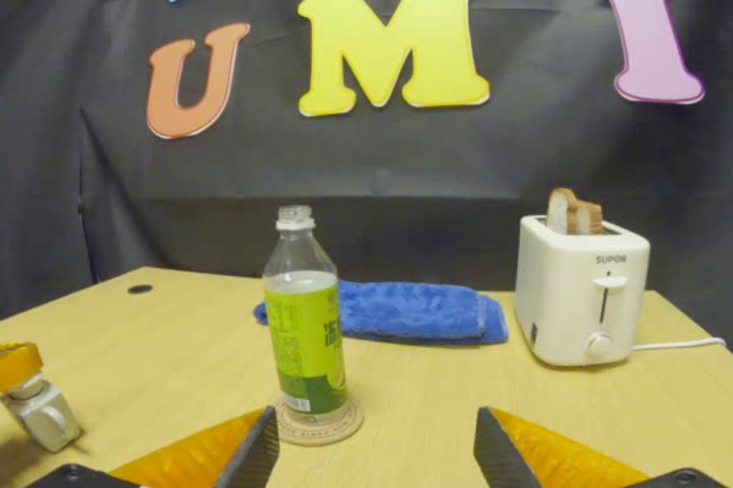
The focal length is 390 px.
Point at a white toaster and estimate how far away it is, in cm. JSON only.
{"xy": [580, 268], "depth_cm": 36.9}
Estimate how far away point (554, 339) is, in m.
0.40
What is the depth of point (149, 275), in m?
0.88
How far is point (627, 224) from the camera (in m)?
0.56
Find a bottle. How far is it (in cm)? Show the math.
Pixel: (297, 274)
Opposite edges: (268, 318), (338, 312)
Size in pixels = sqrt((338 - 268)^2 + (318 - 312)^2) = 70 px
Real size: about 5.6 cm
Depth = focal length * real size / size in pixels = 390 * 5.6 / 70 = 31.2 cm
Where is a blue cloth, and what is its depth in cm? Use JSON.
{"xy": [389, 311], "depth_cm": 55.0}
